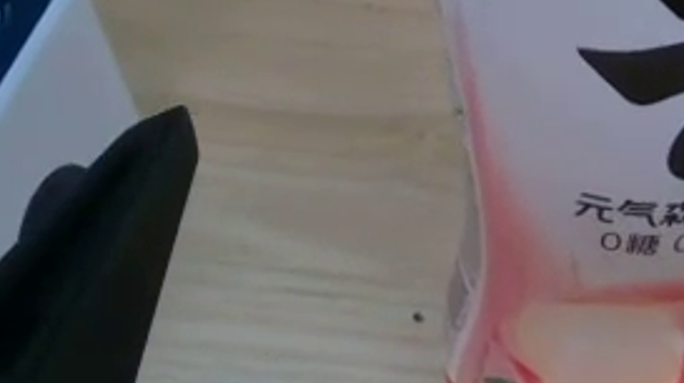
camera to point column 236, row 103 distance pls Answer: 260mm
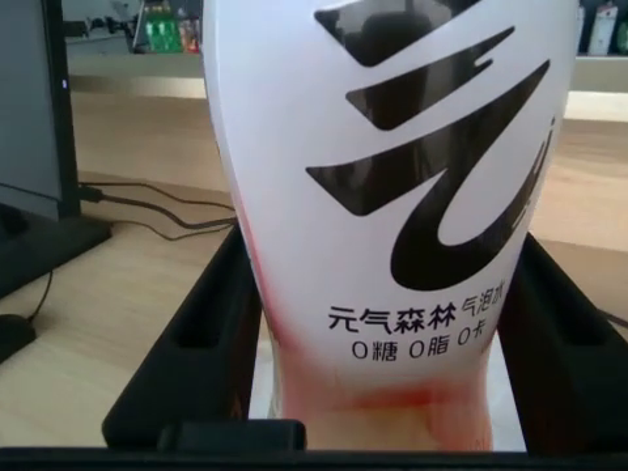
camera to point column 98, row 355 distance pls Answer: 300mm
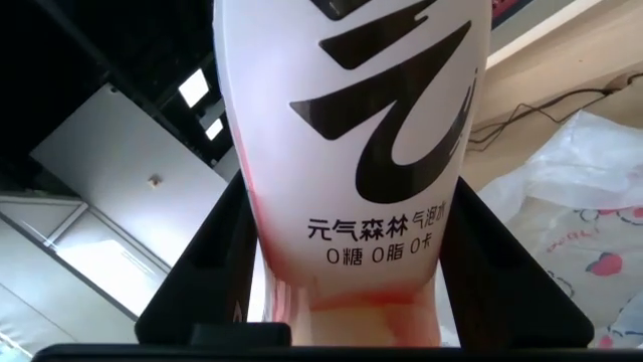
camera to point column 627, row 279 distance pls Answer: 280mm
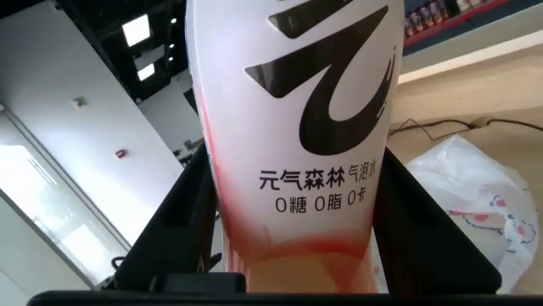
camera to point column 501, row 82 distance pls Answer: 501mm
